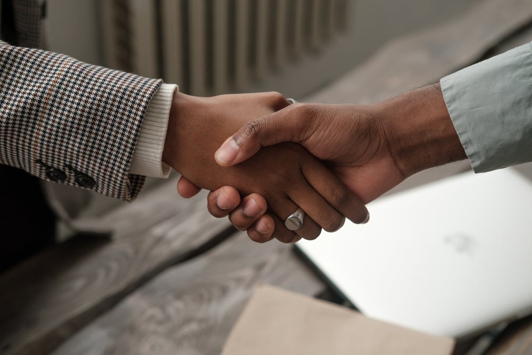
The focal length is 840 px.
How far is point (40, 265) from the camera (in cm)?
70.8
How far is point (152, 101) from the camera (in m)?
0.66
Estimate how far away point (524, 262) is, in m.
0.68
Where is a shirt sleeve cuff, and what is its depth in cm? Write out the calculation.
Position in the image: (154, 135)
Endpoints: (145, 175), (164, 83)
Size in the image = √((164 - 145)² + (175 - 83)²) = 94 px
True size ≈ 7.3 cm
Distance = focal length × true size / size in the image = 840 × 7.3 / 94 = 65.2 cm
